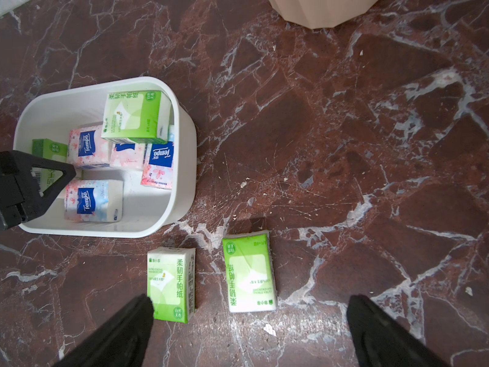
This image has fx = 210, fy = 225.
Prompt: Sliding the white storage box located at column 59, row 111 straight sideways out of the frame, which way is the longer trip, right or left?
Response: right

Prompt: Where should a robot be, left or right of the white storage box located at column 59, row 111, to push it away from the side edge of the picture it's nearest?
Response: left

